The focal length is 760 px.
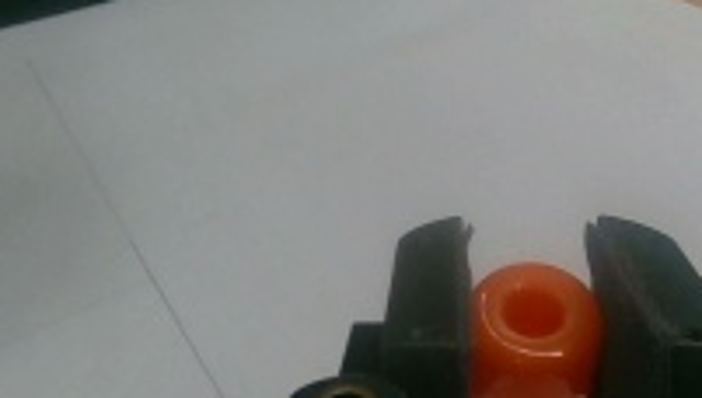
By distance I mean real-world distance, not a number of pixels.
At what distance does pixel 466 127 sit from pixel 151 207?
125 mm

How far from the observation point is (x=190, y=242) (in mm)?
271

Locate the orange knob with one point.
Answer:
(532, 329)

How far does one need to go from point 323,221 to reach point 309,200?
0.01 meters

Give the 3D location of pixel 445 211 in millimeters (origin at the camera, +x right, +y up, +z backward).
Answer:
(34, -4, -267)

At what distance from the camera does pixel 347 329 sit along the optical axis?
228 millimetres

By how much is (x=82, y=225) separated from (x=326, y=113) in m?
0.11

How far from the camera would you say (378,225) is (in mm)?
266

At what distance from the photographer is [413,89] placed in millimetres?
338

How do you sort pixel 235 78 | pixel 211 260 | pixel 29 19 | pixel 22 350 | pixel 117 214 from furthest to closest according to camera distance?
1. pixel 29 19
2. pixel 235 78
3. pixel 117 214
4. pixel 211 260
5. pixel 22 350

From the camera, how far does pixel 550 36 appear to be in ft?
1.20

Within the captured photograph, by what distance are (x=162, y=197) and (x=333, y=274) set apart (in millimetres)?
83

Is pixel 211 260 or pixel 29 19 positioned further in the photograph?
pixel 29 19

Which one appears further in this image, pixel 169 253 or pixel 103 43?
pixel 103 43

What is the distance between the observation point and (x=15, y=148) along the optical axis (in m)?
0.34

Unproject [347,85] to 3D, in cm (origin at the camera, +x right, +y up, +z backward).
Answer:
(0.0, 5.1, -34.9)

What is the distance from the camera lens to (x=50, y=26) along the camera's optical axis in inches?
17.01

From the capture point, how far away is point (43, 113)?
357mm
